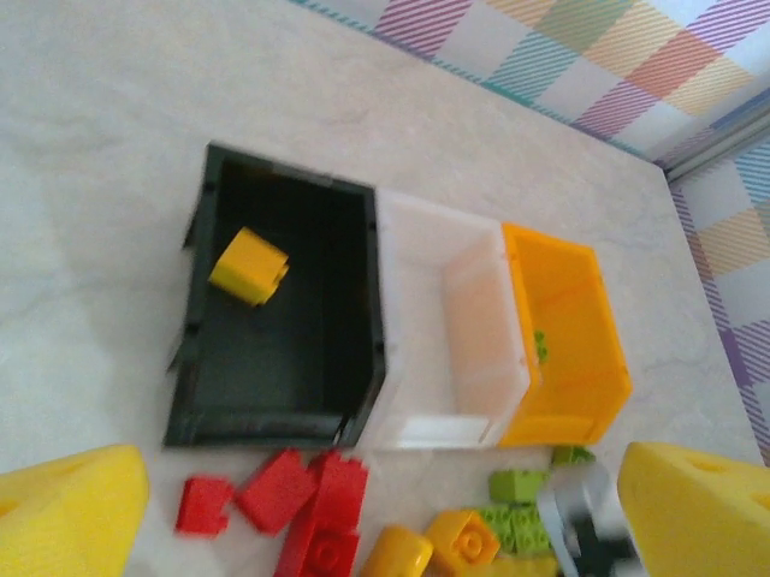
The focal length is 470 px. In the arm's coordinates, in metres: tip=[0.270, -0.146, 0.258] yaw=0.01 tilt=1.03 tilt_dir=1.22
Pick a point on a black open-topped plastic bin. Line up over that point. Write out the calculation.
Black open-topped plastic bin: at (301, 349)
Where the gripper would land: (186, 509)
Gap right in the picture ≈ 0.068 m
Gap up in the picture ≈ 0.112 m
Picture right, in the arm's axes = (cos(yaw), sin(yaw)) = (cos(0.01), sin(0.01)) = (1.000, 0.010)
Picture up, in the arm's axes = (-sin(yaw), cos(yaw)) = (-0.010, 1.000)
Move = gap right * picture right + gap up * picture up = 0.068 * (1.000, 0.010) + 0.112 * (-0.010, 1.000) = (0.067, 0.113) m
Target = tip + move = (0.270, -0.146) + (0.067, 0.113) = (0.337, -0.033) m
Distance to move = sqrt(0.067^2 + 0.113^2) = 0.131 m
Lined up before moving (within 0.02 m)? 0.131 >= 0.02, so no
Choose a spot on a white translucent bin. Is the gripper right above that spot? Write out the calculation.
White translucent bin: at (415, 235)
Where the gripper would land: (186, 509)
Gap right in the picture ≈ 0.143 m
Gap up in the picture ≈ 0.211 m
Picture right, in the arm's axes = (cos(yaw), sin(yaw)) = (cos(0.01), sin(0.01)) = (1.000, 0.010)
Picture up, in the arm's axes = (-sin(yaw), cos(yaw)) = (-0.010, 1.000)
Move = gap right * picture right + gap up * picture up = 0.143 * (1.000, 0.010) + 0.211 * (-0.010, 1.000) = (0.141, 0.212) m
Target = tip + move = (0.270, -0.146) + (0.141, 0.212) = (0.411, 0.066) m
Distance to move = sqrt(0.141^2 + 0.212^2) = 0.255 m
Lined up (within 0.02 m)? 0.255 >= 0.02, so no
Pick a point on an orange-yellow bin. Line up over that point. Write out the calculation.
Orange-yellow bin: at (578, 397)
Where the gripper would land: (186, 509)
Gap right in the picture ≈ 0.329 m
Gap up in the picture ≈ 0.099 m
Picture right, in the arm's axes = (cos(yaw), sin(yaw)) = (cos(0.01), sin(0.01)) = (1.000, 0.010)
Picture up, in the arm's axes = (-sin(yaw), cos(yaw)) = (-0.010, 1.000)
Move = gap right * picture right + gap up * picture up = 0.329 * (1.000, 0.010) + 0.099 * (-0.010, 1.000) = (0.328, 0.102) m
Target = tip + move = (0.270, -0.146) + (0.328, 0.102) = (0.598, -0.044) m
Distance to move = sqrt(0.328^2 + 0.102^2) = 0.343 m
Lined up before moving (within 0.02 m)? 0.343 >= 0.02, so no
